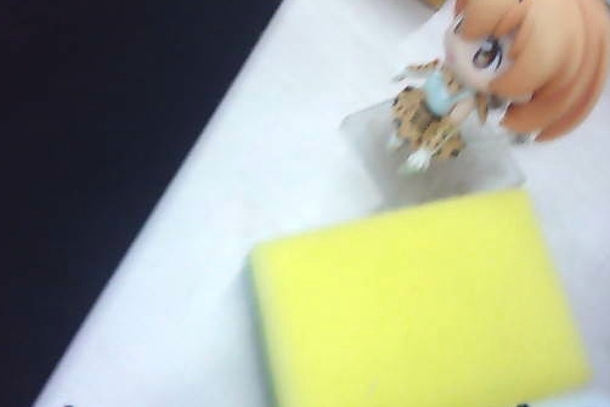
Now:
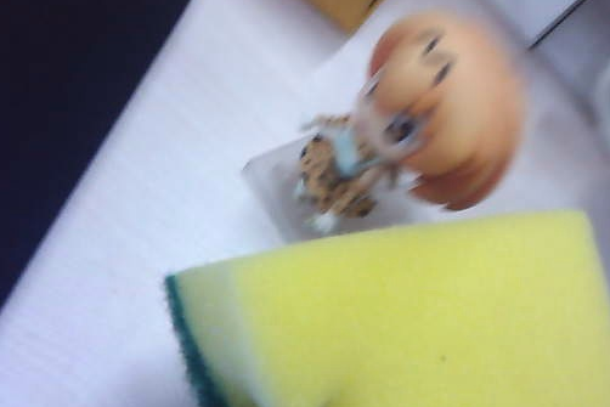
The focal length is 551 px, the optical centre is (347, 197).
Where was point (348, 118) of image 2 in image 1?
[436, 61]
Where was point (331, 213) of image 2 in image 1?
[422, 152]
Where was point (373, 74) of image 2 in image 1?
[459, 12]
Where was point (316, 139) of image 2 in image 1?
[407, 89]
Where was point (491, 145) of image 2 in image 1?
[581, 53]
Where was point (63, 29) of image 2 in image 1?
[187, 12]
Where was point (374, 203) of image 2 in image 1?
[464, 144]
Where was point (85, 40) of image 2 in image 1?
[204, 21]
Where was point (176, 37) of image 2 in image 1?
[280, 17]
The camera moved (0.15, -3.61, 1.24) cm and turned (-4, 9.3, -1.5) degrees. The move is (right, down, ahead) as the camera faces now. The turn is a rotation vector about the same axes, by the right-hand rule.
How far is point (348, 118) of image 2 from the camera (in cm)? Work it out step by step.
Match in image 1: (436, 61)
Lens distortion: small
With the camera's turn undone = (436, 61) rotated by (4, -9.3, 1.5) degrees = (351, 23)
Shift in y = 23 - 118 = -95 px
Pixels from centre = 23 - 197 = -174 px
Depth = (focal length × move down - pixels from centre × move ahead) / shift = (551 × (-3.61) - (-174) × 1.24) / (-95) = (-1989.11 - (-215.76)) / (-95) = -1773.35 / (-95) = 18.7 cm
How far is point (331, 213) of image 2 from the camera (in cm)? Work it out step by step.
Match in image 1: (422, 152)
Lens distortion: small
With the camera's turn undone = (422, 152) rotated by (4, -9.3, 1.5) degrees = (334, 114)
Shift in y = 114 - 213 = -99 px
Pixels from centre = 114 - 197 = -83 px
Depth = (focal length × move down - pixels from centre × move ahead) / shift = (551 × (-3.61) - (-83) × 1.24) / (-99) = (-1989.11 - (-102.92)) / (-99) = -1886.19 / (-99) = 19.1 cm
